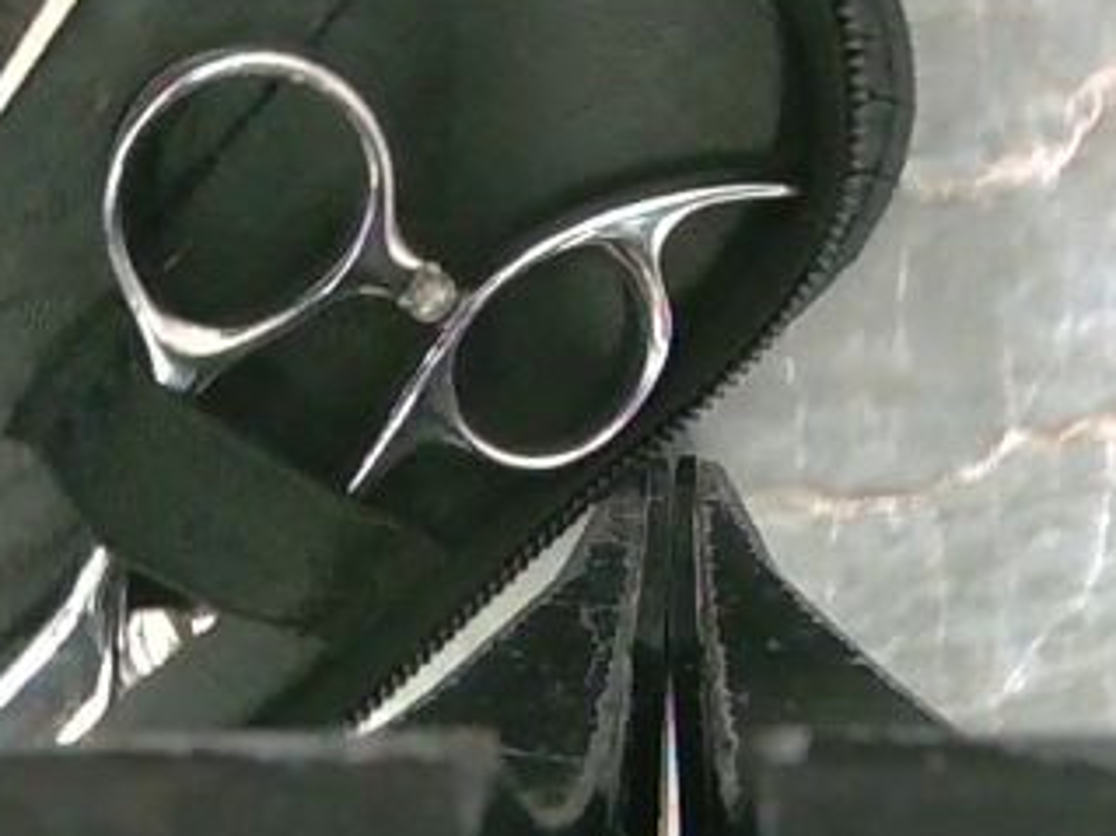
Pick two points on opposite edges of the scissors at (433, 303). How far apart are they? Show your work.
True size ≈ 5.7 cm
Opposite edges: (104, 215), (665, 365)
Size in pixels = √((665 - 104)² + (365 - 215)²) = 581 px
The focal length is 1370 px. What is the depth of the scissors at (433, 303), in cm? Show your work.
Distance = focal length × true size / size in pixels = 1370 × 5.7 / 581 = 13.4 cm
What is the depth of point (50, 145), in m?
0.121
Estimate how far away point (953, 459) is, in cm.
16.7
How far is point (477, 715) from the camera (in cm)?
8.2
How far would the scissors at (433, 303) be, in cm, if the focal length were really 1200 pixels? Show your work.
Distance = focal length × true size / size in pixels = 1200 × 5.7 / 581 = 11.8 cm
